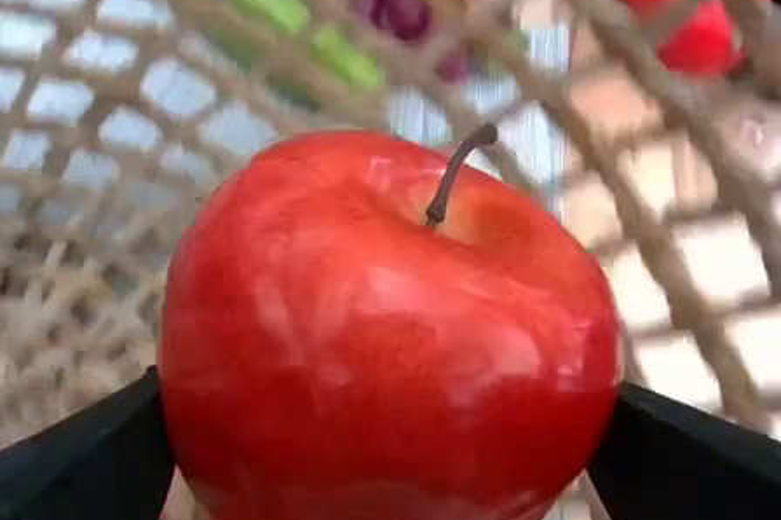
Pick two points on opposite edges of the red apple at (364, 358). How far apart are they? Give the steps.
Actual size ≈ 7.2 cm
Edges: (159, 363), (619, 352)
Apparent size = √((619 - 159)² + (363 - 352)²) = 460 px
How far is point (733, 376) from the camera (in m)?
0.126
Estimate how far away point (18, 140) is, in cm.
20.9
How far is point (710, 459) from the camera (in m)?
0.073
